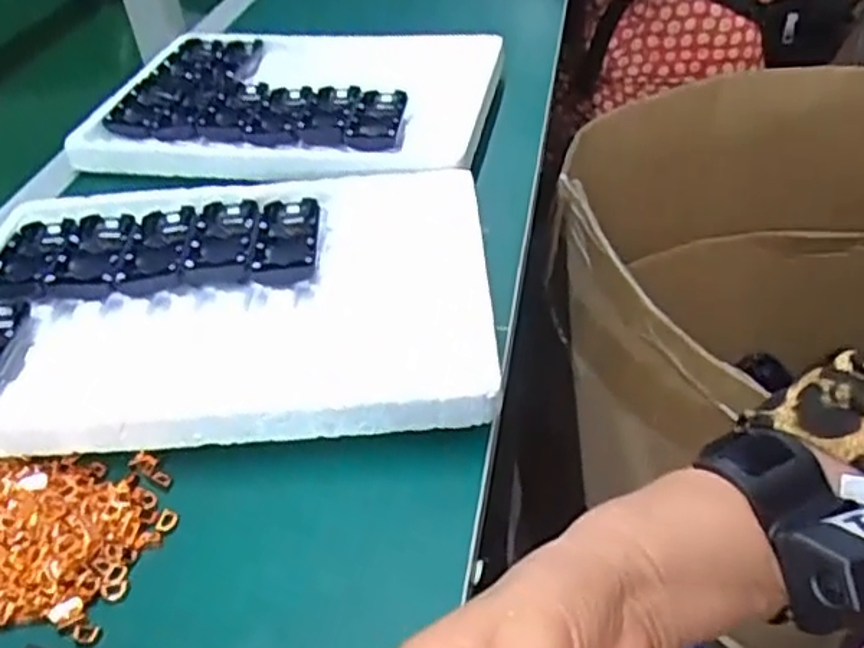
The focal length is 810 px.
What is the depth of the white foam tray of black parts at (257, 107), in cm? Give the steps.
Edges: (89, 115), (488, 115)
True size ~ 36.6 cm
Size in the image = 488 - 89 = 399 px
Distance = focal length * true size / size in the image = 810 * 36.6 / 399 = 74.3 cm
